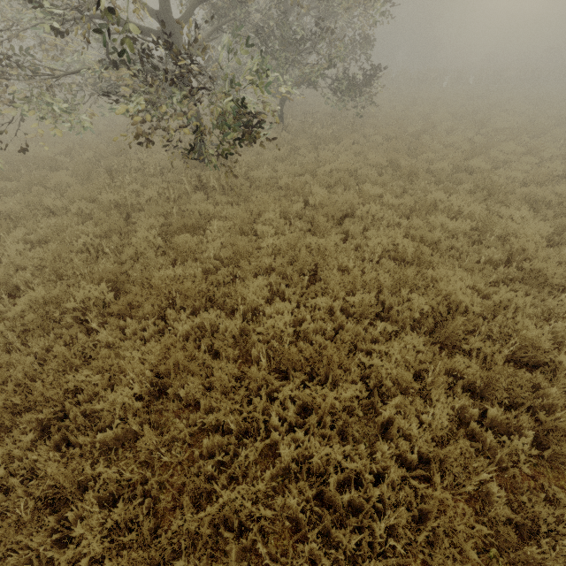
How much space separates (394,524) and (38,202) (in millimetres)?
10327

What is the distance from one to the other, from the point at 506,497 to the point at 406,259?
4021mm

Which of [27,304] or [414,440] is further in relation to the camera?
[27,304]

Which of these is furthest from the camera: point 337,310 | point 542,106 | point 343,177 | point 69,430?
point 542,106

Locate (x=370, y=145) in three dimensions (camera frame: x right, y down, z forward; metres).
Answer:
(3.71, -5.86, 12.05)

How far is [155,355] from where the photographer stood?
13.4 ft

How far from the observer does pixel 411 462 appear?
321 centimetres

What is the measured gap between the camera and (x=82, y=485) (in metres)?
3.09

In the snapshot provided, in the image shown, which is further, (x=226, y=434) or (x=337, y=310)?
(x=337, y=310)

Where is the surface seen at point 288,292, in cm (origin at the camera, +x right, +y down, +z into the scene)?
(11, 17, 525)

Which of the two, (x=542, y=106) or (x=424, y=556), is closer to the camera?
(x=424, y=556)

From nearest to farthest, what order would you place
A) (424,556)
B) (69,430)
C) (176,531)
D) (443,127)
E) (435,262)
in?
(424,556)
(176,531)
(69,430)
(435,262)
(443,127)

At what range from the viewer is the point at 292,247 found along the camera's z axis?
20.6 ft

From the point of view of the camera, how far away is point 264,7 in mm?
10383

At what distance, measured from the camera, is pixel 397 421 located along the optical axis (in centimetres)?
346

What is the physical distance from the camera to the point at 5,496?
3.12 meters

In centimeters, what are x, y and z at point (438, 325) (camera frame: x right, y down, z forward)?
(256, 71, 466)

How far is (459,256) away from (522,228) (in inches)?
61.4

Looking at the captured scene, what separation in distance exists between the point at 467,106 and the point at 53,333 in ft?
85.7

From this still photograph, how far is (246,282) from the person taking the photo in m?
5.36

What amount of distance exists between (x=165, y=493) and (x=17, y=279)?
5.07m

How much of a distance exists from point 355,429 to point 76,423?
3.57 metres

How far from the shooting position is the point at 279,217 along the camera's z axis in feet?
23.5
